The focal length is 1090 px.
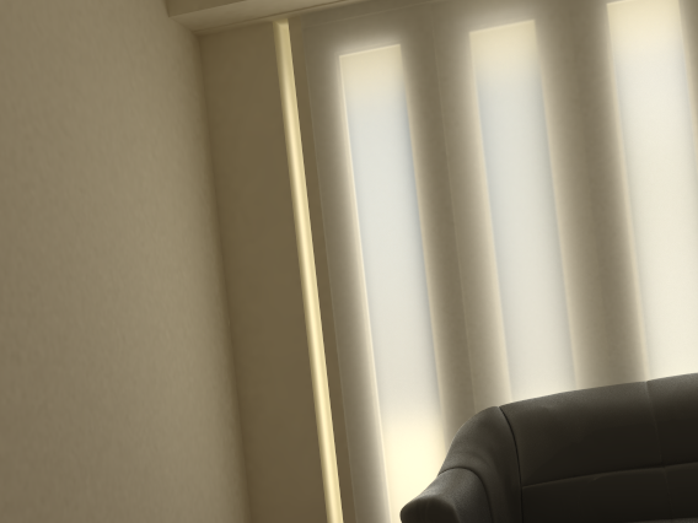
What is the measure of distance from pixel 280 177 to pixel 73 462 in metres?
1.77

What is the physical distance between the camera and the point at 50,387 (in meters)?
3.33

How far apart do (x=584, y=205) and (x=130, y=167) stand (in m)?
1.76

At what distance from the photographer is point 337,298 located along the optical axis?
4.61 m

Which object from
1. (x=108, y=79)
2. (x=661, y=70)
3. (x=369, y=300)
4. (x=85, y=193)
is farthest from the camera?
(x=369, y=300)

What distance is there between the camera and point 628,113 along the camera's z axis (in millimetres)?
4320

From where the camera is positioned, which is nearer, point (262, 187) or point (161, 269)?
point (161, 269)

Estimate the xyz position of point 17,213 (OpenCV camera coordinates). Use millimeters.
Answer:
(-999, -145, 3294)

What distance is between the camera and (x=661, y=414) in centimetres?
384

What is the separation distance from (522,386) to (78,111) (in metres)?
2.01

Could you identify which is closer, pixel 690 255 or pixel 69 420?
pixel 69 420

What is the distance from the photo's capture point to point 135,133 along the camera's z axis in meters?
4.14

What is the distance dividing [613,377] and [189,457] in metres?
1.69

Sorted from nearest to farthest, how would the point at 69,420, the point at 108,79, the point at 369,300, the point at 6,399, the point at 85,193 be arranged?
1. the point at 6,399
2. the point at 69,420
3. the point at 85,193
4. the point at 108,79
5. the point at 369,300

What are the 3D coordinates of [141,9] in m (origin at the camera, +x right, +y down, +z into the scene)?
(-0.81, -0.99, 4.35)

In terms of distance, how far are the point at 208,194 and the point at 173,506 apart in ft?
4.62

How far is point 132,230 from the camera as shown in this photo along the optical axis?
4.00 m

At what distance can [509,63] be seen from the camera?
4.46 m

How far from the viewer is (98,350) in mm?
3640

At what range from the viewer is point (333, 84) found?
4667 millimetres

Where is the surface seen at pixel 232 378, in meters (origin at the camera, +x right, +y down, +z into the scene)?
(-0.51, 0.51, 4.72)

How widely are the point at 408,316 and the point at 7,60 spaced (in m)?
1.92

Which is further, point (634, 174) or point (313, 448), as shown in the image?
point (313, 448)
